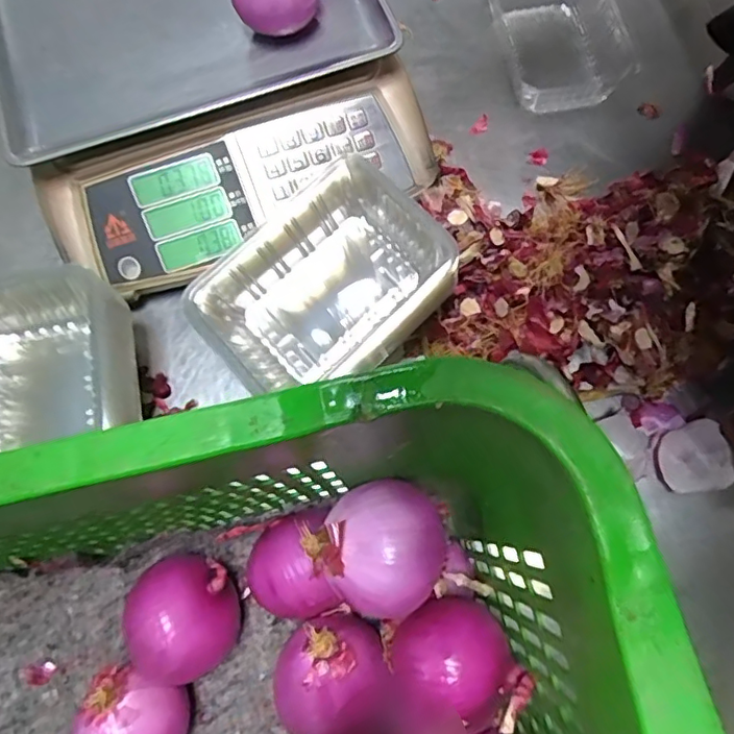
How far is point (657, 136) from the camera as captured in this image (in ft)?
1.832

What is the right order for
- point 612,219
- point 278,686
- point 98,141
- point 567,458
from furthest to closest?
point 612,219 > point 98,141 > point 278,686 > point 567,458

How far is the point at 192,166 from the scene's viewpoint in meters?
0.507

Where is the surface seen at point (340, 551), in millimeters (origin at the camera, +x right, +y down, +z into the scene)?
(-14, 105, 357)

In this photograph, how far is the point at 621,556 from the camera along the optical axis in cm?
20.3

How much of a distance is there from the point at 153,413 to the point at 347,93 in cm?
33.0

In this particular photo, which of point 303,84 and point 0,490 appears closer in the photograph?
point 0,490

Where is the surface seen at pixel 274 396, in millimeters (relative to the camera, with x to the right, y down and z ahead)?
(-33, 10, 222)

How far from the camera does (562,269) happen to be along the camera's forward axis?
503 mm

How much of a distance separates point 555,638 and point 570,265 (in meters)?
0.324

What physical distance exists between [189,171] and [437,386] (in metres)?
0.387

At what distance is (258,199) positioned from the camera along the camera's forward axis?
0.517 m

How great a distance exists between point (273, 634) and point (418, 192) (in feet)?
1.254

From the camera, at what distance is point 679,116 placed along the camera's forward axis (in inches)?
22.23

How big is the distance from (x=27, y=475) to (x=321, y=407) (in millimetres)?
105

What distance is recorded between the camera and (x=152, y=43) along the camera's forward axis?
0.489 metres

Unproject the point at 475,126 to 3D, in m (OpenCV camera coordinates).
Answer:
(0.111, -0.245, 0.571)

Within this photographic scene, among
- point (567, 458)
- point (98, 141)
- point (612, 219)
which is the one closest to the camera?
point (567, 458)

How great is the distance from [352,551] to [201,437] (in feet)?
0.542

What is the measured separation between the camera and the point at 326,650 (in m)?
0.390

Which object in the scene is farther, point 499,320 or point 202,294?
point 499,320

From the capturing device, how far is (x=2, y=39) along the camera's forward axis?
48.2 centimetres

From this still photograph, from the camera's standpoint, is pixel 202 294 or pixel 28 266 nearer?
pixel 202 294
